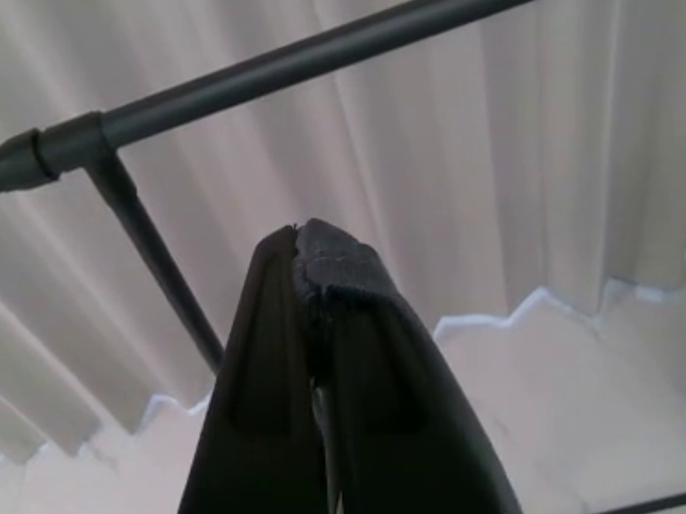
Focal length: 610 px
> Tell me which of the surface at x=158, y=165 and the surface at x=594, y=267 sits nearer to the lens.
The surface at x=158, y=165
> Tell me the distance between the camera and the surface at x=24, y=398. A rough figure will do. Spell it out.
One hundred thirty-six centimetres
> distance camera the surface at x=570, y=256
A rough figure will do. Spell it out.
One hundred forty-three centimetres
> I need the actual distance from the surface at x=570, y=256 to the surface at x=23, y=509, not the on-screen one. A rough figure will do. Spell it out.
One hundred forty-seven centimetres
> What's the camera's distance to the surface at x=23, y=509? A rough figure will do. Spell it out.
One hundred forty-three centimetres
